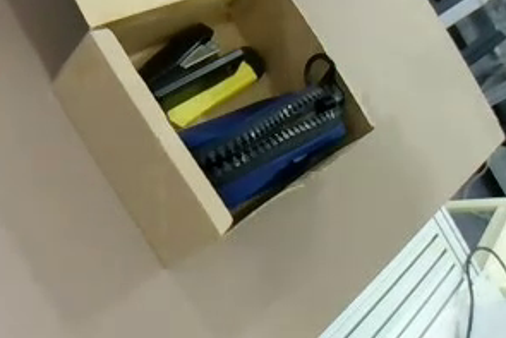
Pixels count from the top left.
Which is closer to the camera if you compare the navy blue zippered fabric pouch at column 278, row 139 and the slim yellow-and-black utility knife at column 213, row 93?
The navy blue zippered fabric pouch
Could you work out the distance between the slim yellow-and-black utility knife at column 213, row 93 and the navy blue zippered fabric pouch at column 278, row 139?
12.1 cm
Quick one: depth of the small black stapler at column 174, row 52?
56.1 cm
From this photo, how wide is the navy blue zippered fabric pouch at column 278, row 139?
7.5 cm
